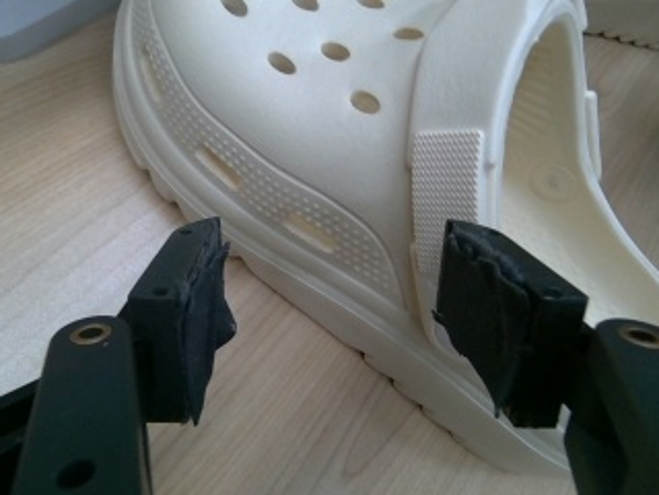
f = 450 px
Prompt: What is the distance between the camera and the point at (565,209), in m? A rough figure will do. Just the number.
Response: 0.18

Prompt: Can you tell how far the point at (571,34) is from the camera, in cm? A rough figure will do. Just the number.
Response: 13

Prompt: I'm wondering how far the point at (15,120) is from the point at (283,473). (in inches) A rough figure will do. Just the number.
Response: 6

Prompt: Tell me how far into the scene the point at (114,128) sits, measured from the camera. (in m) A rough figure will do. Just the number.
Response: 0.17

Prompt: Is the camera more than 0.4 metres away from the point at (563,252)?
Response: nope

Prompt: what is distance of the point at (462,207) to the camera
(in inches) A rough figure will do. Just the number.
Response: 4

